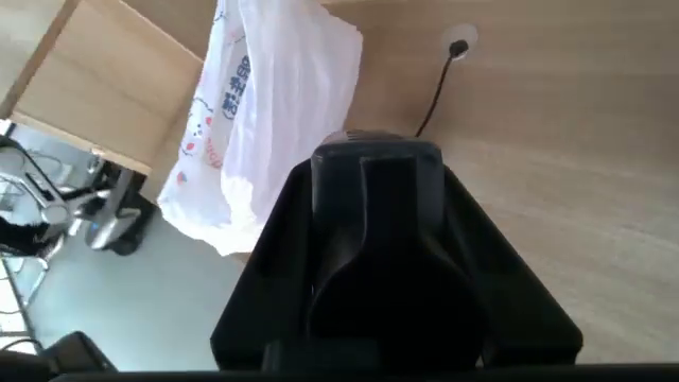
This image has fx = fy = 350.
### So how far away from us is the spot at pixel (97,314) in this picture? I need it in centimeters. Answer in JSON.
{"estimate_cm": 203.3}

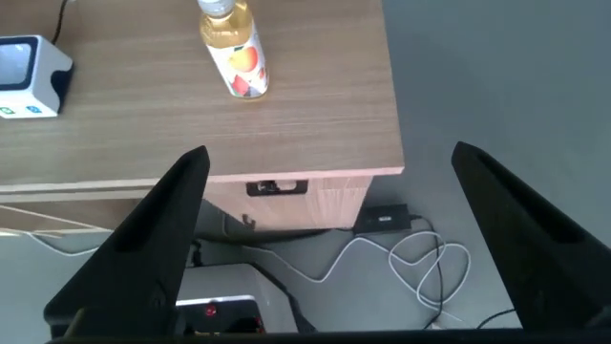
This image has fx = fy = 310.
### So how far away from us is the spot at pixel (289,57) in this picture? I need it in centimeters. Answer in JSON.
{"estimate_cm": 52.8}

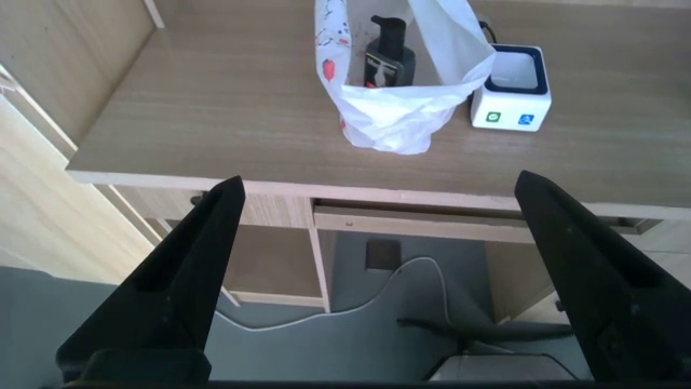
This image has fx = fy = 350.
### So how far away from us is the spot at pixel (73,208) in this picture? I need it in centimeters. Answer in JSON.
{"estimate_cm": 64.6}

